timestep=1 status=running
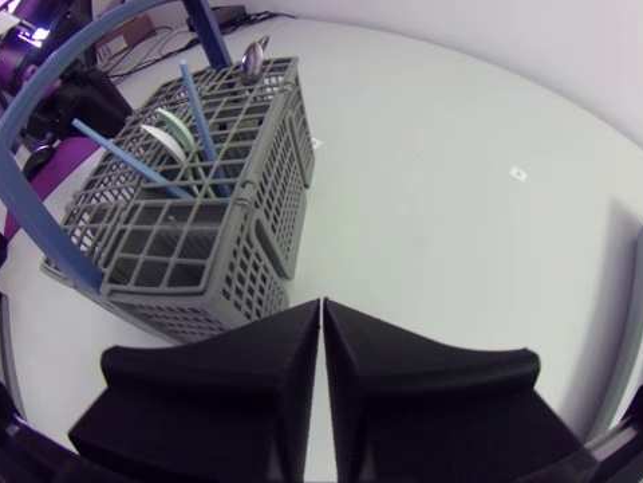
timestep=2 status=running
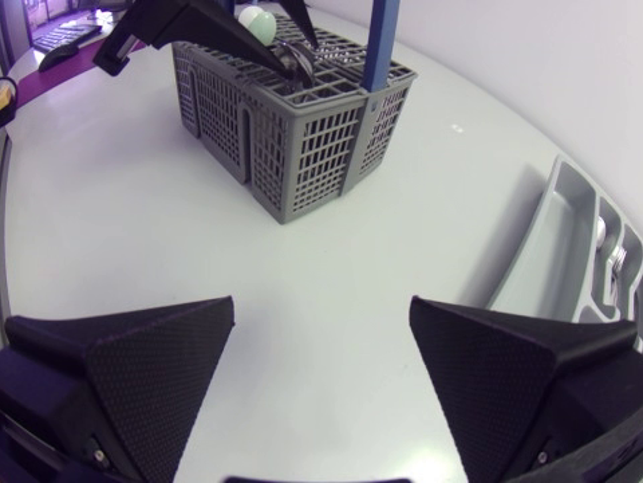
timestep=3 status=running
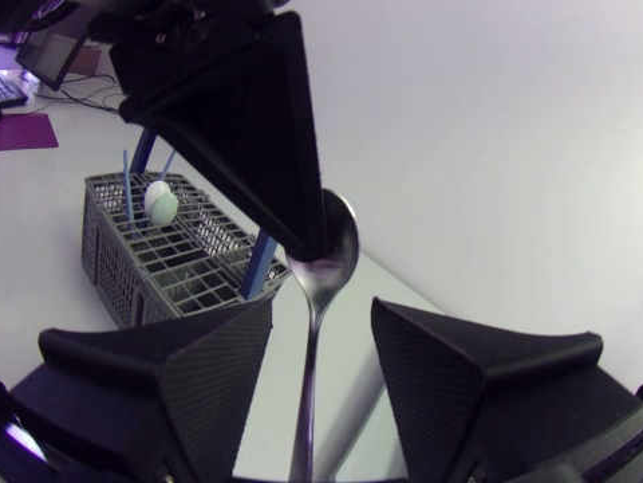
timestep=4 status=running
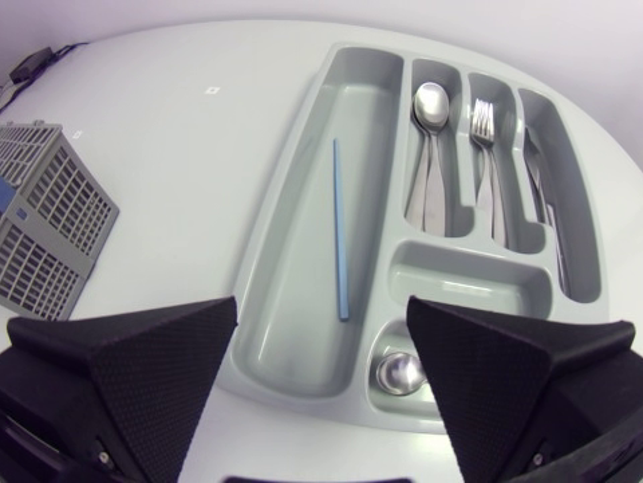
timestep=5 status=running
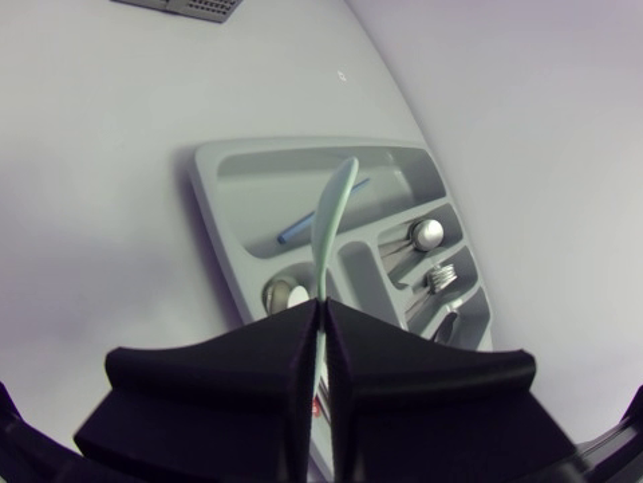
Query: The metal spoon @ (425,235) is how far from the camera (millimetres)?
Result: 394
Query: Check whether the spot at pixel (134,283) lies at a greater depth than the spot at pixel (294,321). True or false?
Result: True
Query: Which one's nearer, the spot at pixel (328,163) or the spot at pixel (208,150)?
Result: spot at pixel (208,150)
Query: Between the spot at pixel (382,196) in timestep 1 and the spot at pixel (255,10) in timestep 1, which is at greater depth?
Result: spot at pixel (255,10) in timestep 1
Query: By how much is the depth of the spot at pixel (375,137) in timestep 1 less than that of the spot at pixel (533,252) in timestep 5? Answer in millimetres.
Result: 199
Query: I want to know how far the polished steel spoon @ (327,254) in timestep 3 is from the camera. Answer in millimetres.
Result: 109
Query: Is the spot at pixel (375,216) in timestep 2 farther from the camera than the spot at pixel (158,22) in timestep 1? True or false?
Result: False
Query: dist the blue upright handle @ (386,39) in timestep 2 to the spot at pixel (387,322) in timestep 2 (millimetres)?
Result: 204
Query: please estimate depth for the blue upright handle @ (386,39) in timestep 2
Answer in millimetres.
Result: 160
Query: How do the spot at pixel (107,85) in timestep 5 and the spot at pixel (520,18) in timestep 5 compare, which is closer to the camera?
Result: spot at pixel (107,85) in timestep 5
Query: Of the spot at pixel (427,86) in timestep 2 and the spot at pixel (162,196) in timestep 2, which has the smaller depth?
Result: spot at pixel (162,196) in timestep 2
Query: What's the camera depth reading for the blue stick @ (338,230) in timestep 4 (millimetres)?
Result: 242
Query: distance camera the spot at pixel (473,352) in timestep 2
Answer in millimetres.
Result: 66
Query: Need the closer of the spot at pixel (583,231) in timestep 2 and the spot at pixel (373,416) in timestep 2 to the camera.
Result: spot at pixel (373,416) in timestep 2
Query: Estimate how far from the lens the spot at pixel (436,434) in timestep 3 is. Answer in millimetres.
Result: 60
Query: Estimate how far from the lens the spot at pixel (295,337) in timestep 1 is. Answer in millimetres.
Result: 65
